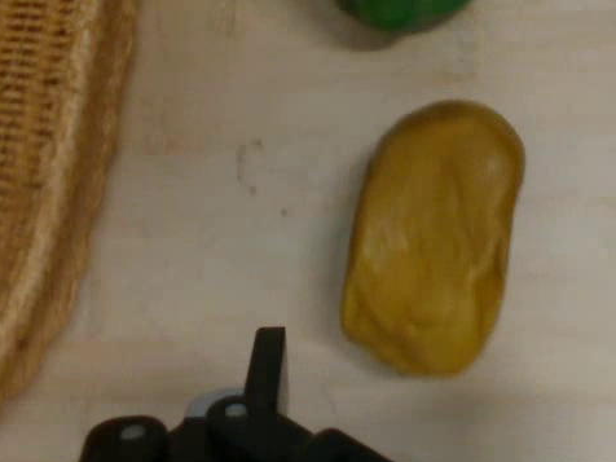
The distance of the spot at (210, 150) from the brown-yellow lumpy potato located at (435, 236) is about 11.5 cm.
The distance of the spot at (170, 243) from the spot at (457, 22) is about 14.8 cm.
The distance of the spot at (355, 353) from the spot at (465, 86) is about 11.6 cm.
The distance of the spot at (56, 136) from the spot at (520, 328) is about 17.8 cm.
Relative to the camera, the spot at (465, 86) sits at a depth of 31.6 cm.
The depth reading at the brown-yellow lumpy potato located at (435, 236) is 25.9 cm.
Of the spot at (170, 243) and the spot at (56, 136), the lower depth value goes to the spot at (56, 136).
